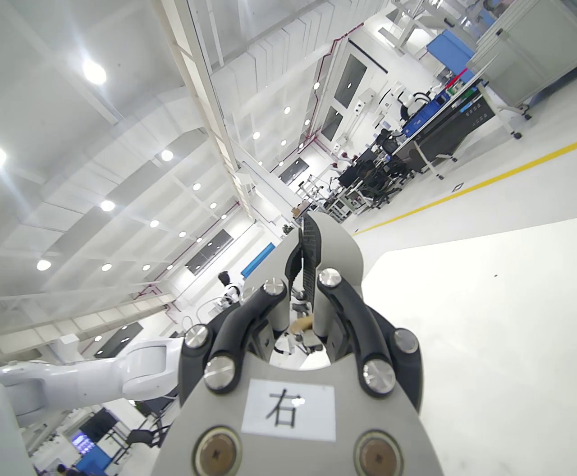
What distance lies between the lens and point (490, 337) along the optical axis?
257mm

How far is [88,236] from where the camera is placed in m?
3.239

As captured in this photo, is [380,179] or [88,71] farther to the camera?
[380,179]

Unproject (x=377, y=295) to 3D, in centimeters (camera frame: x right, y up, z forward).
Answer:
(23.9, -17.9, 57.8)

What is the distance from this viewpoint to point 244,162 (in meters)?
5.120

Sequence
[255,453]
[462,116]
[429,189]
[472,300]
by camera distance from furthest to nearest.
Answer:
[429,189] > [462,116] > [472,300] > [255,453]

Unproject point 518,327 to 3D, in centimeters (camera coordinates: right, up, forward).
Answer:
(27.7, -11.8, 23.7)

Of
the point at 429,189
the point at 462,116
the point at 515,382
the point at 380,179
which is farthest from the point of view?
the point at 380,179

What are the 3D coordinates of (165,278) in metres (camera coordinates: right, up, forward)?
(-3.626, -1.456, 6.210)

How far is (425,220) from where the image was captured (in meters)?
2.445

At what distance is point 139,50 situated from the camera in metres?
2.158

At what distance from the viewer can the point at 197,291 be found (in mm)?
6211

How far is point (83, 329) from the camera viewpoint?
4.455 m

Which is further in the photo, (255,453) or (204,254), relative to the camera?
(204,254)

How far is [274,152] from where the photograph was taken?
20.192 feet

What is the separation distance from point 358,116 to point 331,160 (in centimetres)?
133.6

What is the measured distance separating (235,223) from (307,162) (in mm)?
2816

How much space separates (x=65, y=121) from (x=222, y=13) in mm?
2214

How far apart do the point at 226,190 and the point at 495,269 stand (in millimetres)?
5992

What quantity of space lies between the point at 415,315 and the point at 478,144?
339.2 cm

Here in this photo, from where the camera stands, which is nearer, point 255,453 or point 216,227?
point 255,453

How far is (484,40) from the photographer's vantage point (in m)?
1.964

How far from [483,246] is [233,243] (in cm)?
645.7
